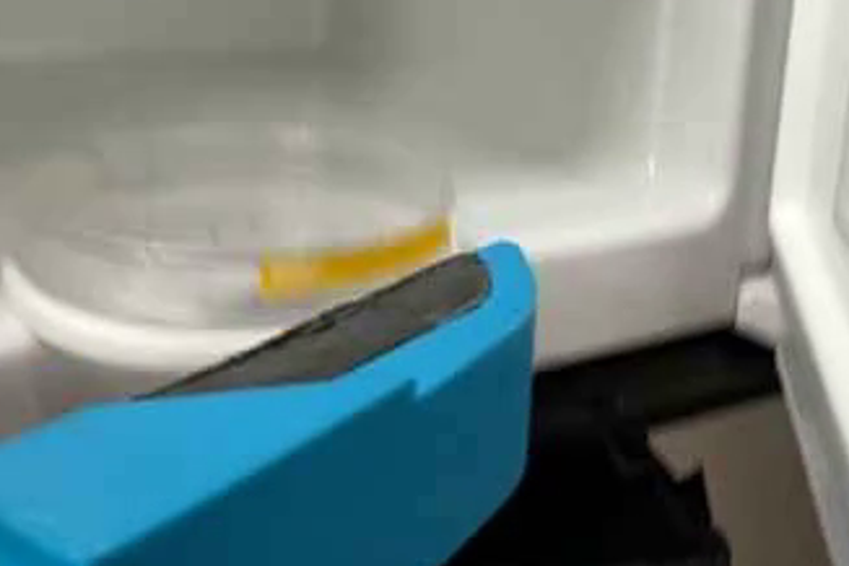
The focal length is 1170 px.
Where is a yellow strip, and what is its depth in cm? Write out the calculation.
Location: (320, 271)
Endpoints: (261, 283), (451, 240)
Apparent size = sqrt((451 - 261)**2 + (283 - 240)**2) = 195 px
Actual size ~ 4.1 cm
Depth = focal length * actual size / apparent size = 1170 * 4.1 / 195 = 24.6 cm
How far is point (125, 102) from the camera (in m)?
0.41
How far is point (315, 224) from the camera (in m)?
0.29
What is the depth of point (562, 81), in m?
0.38
